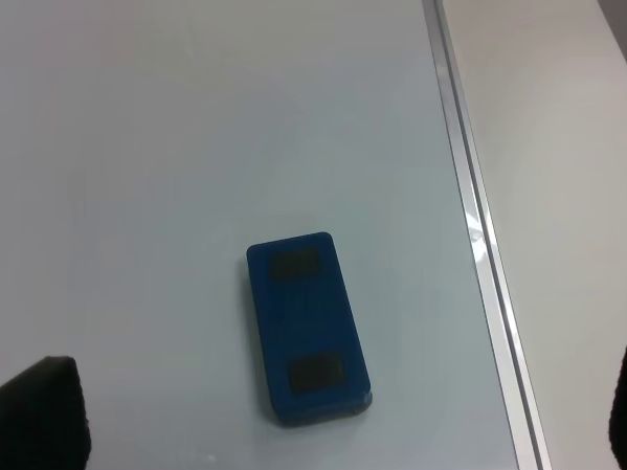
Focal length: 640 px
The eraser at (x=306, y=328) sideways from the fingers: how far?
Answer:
About 1.3 centimetres to the left.
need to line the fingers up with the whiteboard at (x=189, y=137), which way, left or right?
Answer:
For the whiteboard at (x=189, y=137), it's left.
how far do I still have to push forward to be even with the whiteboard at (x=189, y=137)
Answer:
Roughly 37.3 centimetres.
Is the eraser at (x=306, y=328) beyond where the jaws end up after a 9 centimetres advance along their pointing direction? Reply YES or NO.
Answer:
YES
